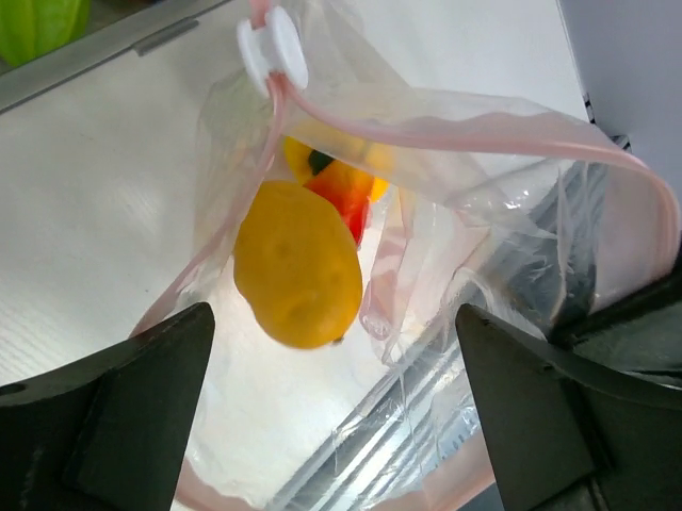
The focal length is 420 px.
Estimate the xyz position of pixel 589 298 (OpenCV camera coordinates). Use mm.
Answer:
(64, 10, 107)

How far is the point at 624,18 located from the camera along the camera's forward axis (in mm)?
535

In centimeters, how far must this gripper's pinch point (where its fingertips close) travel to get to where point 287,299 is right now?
5.5

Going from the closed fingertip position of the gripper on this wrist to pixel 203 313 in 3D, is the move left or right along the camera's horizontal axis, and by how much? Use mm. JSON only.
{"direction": "left", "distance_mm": 43}

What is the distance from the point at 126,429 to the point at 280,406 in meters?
0.292

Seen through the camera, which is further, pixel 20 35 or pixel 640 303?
pixel 20 35

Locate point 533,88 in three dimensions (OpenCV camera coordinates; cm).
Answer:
(23.4, -20.9, 50.4)

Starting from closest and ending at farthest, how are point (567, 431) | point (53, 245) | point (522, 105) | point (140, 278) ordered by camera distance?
point (567, 431), point (53, 245), point (140, 278), point (522, 105)

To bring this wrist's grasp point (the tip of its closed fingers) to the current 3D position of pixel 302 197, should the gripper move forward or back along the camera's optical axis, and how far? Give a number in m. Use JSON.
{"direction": "forward", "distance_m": 0.071}

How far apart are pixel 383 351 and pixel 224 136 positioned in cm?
25.1

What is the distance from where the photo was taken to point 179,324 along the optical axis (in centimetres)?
11.7

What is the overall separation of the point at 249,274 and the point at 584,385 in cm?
16.2

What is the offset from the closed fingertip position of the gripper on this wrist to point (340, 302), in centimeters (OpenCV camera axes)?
(0.1, 0.2, 5.5)

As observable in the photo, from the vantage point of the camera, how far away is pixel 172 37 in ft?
0.671

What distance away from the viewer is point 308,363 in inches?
14.74

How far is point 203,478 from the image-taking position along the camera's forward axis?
13.06 inches

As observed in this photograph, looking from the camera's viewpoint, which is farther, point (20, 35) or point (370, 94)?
point (370, 94)

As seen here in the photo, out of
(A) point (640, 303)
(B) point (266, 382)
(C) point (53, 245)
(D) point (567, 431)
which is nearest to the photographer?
(D) point (567, 431)

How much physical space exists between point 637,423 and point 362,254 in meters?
0.332

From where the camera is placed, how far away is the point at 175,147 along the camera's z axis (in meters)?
0.294

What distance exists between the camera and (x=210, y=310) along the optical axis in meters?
0.145

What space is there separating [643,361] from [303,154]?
0.836 ft

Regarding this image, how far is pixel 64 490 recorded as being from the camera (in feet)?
0.229

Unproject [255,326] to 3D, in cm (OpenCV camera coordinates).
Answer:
(-7.2, 5.5, 34.2)

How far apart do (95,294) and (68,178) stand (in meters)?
0.077

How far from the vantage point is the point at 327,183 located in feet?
0.924
